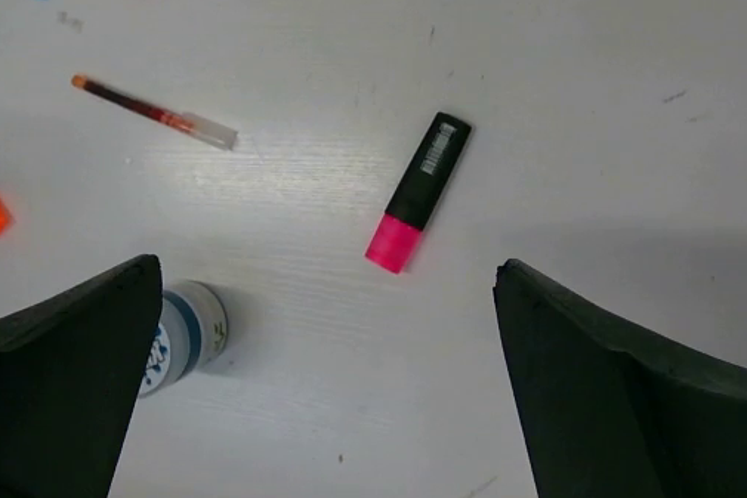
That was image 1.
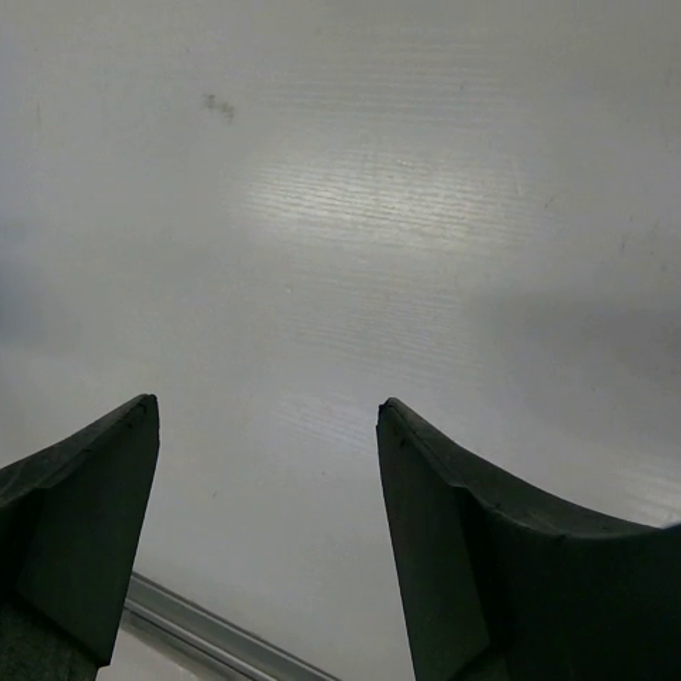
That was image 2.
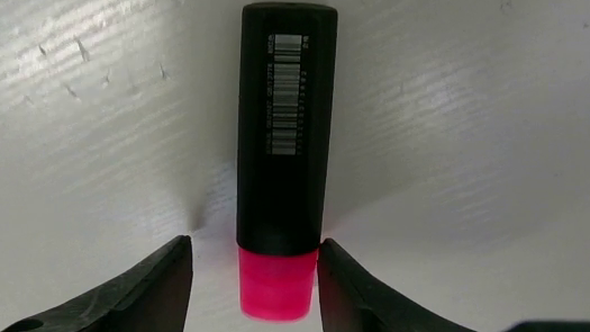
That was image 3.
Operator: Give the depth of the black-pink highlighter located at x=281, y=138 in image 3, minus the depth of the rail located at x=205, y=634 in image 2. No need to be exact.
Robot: -0.34 metres.
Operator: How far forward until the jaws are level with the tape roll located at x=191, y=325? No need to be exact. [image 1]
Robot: 0.09 metres.
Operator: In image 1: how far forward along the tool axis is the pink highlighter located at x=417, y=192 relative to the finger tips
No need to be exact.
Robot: 0.16 metres.
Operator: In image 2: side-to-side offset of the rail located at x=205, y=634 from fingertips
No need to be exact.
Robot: Left 0.06 metres.
